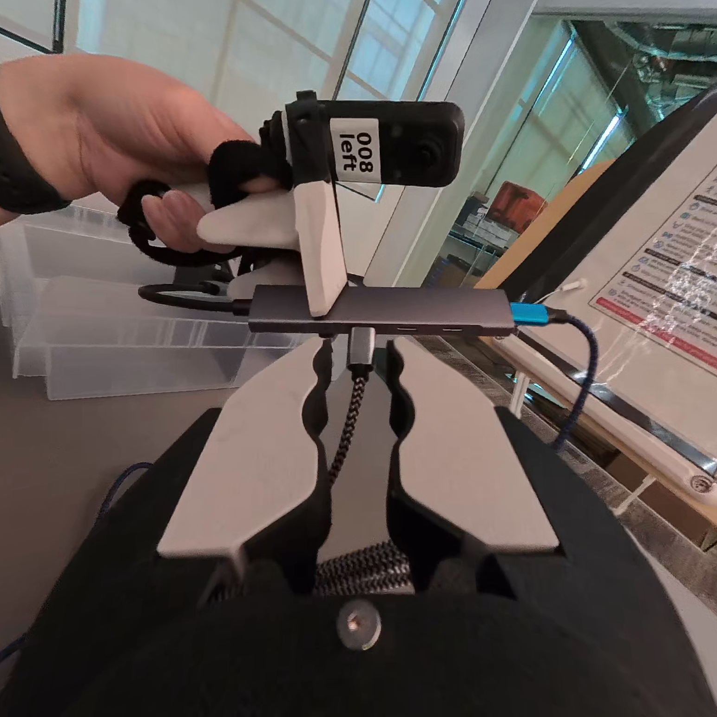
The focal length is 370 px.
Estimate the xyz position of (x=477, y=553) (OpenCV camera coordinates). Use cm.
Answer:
(2.0, 3.3, 6.2)

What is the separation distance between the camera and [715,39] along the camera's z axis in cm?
258.4

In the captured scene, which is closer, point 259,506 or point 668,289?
point 259,506

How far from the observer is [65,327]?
0.23 m

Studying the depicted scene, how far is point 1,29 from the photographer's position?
70.73 inches

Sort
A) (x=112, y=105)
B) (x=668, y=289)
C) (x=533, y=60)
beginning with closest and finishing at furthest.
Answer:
(x=112, y=105)
(x=668, y=289)
(x=533, y=60)

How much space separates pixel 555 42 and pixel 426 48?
1518 millimetres

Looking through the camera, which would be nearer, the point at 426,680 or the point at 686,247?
the point at 426,680

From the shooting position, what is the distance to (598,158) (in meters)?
4.86

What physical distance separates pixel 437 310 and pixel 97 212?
1.293 ft

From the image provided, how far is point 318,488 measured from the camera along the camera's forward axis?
7.4 cm

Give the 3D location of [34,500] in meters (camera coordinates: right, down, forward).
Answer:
(-0.176, 0.078, 0.206)

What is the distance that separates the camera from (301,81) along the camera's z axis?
261.3 centimetres

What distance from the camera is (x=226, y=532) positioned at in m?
0.07

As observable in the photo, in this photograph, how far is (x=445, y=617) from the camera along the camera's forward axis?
50 mm

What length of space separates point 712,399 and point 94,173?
17.12 inches

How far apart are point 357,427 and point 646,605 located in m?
0.34

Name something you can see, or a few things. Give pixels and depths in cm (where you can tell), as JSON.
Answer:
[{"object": "black-and-white braided cable", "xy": [349, 421]}, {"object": "framed sheet", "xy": [671, 304], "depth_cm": 31.6}, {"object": "clear plastic tray", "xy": [111, 333]}]
